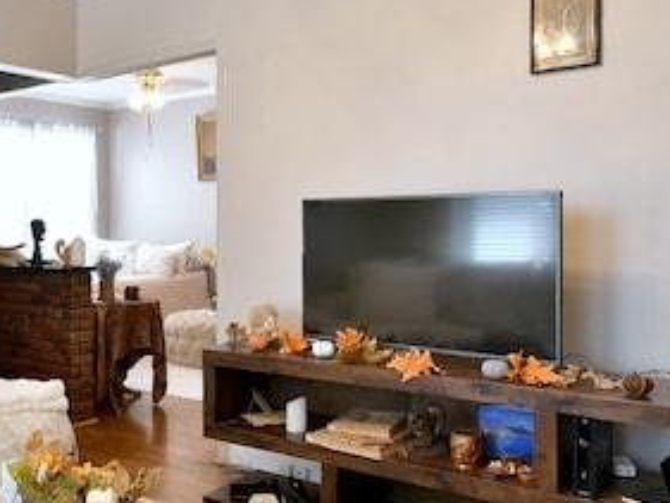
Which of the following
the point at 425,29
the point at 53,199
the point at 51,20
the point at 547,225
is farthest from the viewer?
the point at 53,199

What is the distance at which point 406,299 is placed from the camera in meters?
3.08

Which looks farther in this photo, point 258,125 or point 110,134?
point 110,134

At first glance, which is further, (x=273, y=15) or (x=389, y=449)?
(x=273, y=15)

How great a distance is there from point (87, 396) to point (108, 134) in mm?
5296

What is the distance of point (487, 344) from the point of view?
2.93 meters

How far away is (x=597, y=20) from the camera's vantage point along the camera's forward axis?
10.0ft

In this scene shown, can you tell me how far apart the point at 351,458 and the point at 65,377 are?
2335 millimetres

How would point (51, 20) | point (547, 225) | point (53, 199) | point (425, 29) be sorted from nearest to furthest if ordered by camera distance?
point (547, 225) < point (425, 29) < point (51, 20) < point (53, 199)

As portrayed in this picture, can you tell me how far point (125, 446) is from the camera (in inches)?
161

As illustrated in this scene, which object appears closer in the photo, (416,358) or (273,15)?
(416,358)

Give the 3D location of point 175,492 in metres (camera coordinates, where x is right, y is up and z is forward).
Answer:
(-0.76, -1.14, 3.42)

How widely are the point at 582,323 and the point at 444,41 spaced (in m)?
1.28

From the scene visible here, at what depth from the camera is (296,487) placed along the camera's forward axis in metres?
3.39

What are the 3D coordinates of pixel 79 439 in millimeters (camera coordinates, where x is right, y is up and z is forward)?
(-1521, -1132, 4215)

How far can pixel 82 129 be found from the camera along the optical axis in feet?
28.7

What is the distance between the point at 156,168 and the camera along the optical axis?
8.86 meters

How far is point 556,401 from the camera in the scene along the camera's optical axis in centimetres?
262

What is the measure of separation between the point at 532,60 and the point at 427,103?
439mm

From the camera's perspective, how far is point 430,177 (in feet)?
11.0

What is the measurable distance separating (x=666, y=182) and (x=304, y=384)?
1.71 meters

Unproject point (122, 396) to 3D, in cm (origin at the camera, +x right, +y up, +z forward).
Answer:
(-148, -102, 499)

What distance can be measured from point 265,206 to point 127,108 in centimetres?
598
